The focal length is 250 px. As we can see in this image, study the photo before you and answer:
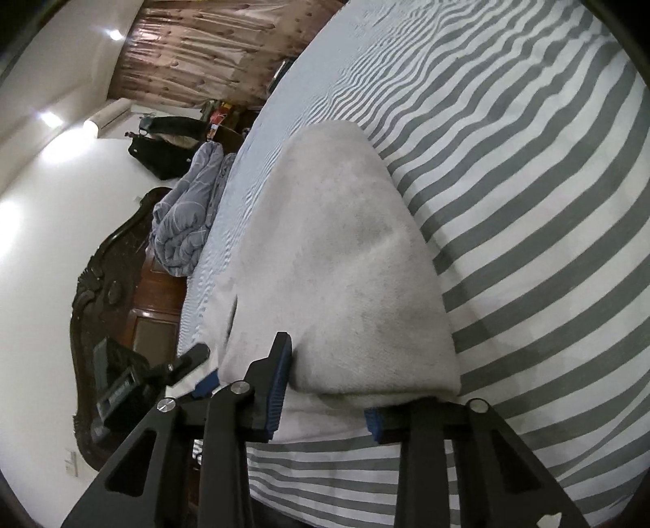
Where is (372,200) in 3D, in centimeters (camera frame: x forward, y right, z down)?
(11.5, 2.3, -3.6)

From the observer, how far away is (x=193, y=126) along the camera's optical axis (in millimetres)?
1786

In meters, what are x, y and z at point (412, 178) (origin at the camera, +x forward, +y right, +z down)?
(0.119, 0.047, -0.051)

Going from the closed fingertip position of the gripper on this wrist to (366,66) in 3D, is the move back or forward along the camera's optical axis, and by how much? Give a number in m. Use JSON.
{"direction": "forward", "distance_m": 0.077}

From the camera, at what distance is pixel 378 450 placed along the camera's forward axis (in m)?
0.10

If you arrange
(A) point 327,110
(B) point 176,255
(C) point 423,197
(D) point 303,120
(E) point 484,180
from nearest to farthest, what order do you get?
1. (E) point 484,180
2. (C) point 423,197
3. (A) point 327,110
4. (D) point 303,120
5. (B) point 176,255

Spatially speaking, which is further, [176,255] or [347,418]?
[176,255]

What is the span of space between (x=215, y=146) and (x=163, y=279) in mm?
914

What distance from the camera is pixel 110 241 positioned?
1253 millimetres

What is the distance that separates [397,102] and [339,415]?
0.21 m

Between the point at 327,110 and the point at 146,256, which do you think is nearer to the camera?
the point at 327,110

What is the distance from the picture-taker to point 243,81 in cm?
227.7

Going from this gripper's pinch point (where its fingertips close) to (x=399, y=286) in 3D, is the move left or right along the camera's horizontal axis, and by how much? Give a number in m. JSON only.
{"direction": "right", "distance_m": 0.025}

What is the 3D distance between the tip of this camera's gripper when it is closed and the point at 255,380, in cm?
5.1

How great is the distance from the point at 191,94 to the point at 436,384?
368.2 centimetres

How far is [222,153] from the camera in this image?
53.79 inches

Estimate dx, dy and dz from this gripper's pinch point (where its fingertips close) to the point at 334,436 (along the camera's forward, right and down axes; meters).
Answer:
(0.001, 0.005, 0.062)

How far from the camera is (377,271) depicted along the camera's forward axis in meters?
0.09

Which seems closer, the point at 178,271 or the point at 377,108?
the point at 377,108

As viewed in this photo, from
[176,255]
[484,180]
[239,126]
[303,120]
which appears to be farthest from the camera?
[239,126]

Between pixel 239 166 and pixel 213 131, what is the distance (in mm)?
1940

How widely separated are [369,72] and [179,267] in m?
1.33

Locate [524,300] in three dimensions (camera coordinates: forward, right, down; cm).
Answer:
(6.4, 6.7, 0.8)

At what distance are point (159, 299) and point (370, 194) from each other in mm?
1514

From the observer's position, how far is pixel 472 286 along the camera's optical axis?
0.08 meters

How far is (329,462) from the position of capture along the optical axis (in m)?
0.13

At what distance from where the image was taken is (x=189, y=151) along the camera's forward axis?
193.8 cm
